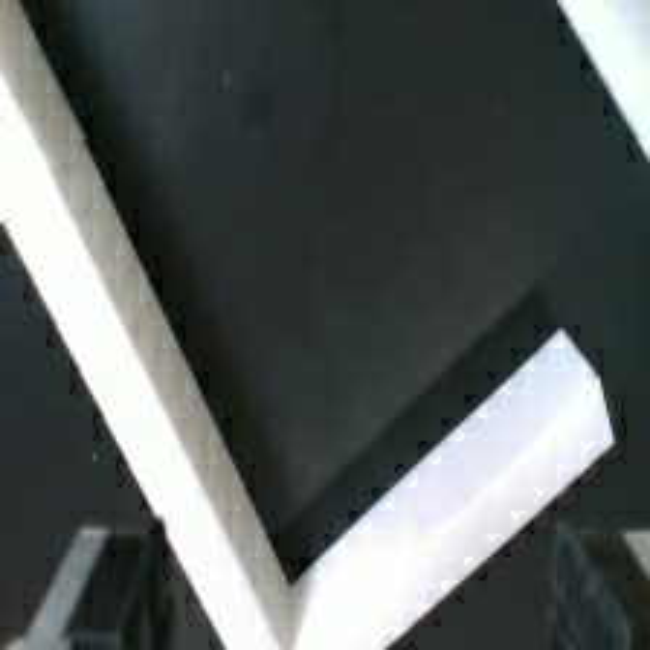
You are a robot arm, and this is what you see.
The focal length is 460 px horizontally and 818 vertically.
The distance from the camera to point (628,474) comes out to 9 inches.
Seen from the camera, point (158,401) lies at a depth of 7 inches.
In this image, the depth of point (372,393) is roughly 8 inches.
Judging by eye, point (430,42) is 7 inches from the camera.
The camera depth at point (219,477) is 8 inches.
